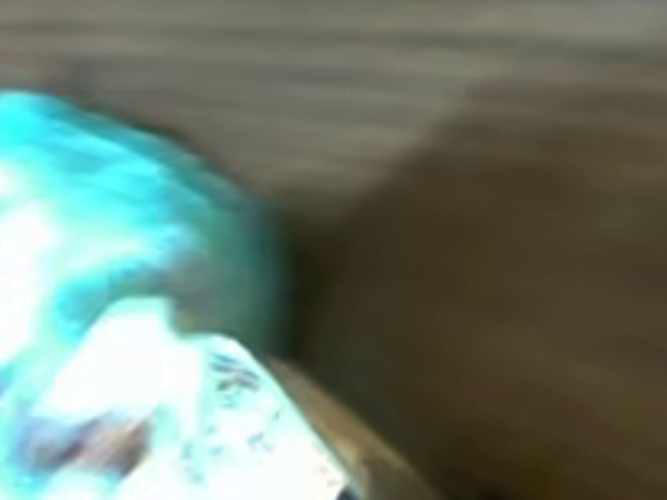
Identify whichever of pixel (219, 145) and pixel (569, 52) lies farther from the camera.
pixel (219, 145)
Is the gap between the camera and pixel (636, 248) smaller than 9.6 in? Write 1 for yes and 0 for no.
1
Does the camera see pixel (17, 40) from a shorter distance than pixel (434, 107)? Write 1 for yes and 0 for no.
0
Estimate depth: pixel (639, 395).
about 7 in
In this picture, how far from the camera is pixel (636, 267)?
about 6 in
